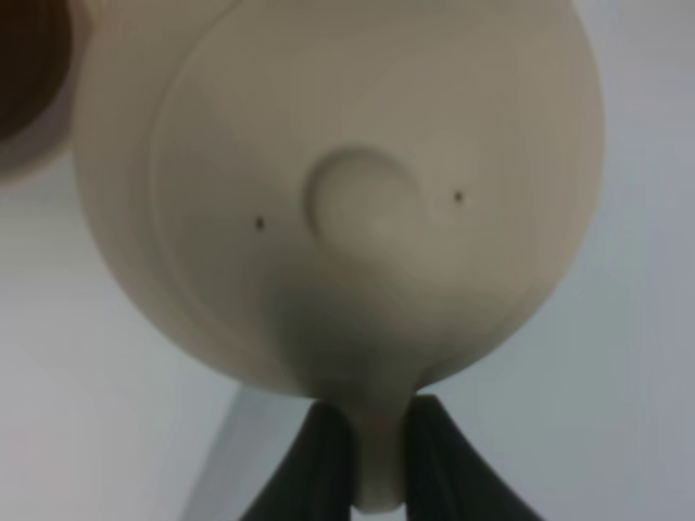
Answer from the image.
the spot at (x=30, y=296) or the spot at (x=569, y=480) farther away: spot at (x=569, y=480)
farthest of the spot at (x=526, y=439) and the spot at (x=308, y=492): spot at (x=526, y=439)
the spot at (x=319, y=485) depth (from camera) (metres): 0.087
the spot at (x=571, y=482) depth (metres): 0.426
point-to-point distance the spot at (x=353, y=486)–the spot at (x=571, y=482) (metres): 0.362
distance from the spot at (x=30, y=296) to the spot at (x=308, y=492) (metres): 0.201
